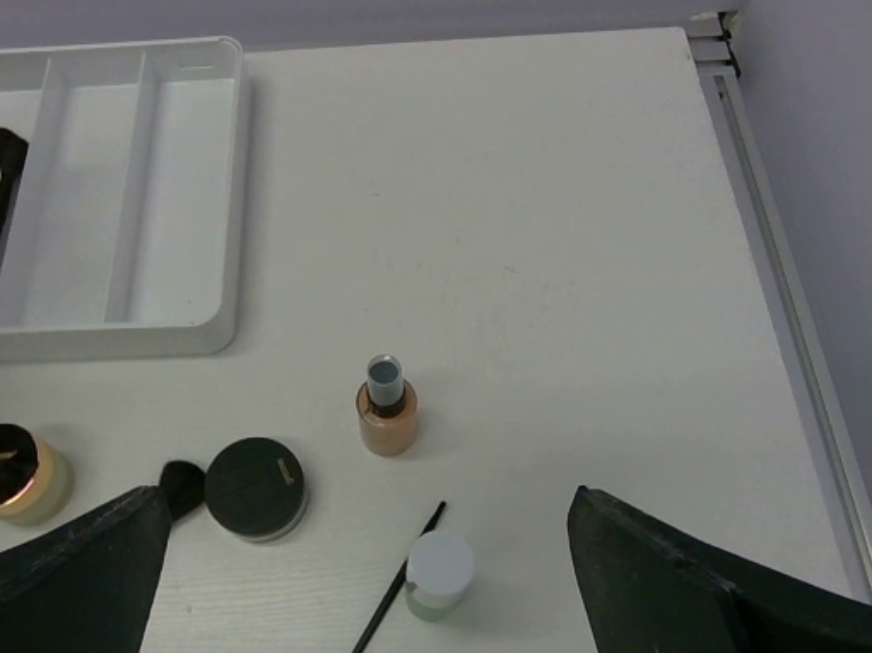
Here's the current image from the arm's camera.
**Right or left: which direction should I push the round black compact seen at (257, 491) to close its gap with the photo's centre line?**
Right.

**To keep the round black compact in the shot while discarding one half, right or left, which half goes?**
Right.

